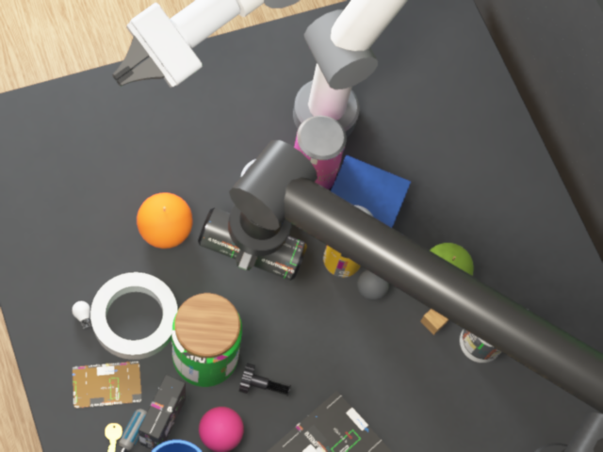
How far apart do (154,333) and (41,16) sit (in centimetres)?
116.1

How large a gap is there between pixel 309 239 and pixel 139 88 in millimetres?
334

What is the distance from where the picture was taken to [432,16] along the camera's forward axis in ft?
5.733

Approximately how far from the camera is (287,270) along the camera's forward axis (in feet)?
4.782

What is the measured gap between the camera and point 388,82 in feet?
5.562

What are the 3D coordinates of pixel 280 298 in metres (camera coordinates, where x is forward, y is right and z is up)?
(1.550, -0.029, -0.098)

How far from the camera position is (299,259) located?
57.24 inches

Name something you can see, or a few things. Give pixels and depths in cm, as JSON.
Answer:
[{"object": "ball", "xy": [220, 429], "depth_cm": 141.7}]

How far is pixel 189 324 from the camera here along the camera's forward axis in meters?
1.376

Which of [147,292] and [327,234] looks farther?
[147,292]

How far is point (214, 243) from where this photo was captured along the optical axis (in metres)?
1.456

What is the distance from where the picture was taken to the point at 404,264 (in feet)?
3.950

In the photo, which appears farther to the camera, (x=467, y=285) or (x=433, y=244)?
(x=433, y=244)

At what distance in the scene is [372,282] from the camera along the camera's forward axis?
1526mm

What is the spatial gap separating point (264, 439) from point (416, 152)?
475 millimetres

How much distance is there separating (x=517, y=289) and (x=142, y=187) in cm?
54.1

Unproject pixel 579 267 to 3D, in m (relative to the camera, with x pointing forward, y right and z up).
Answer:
(1.609, 0.393, -0.059)

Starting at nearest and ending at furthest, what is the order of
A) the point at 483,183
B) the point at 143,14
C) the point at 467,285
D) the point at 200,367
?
the point at 467,285, the point at 143,14, the point at 200,367, the point at 483,183
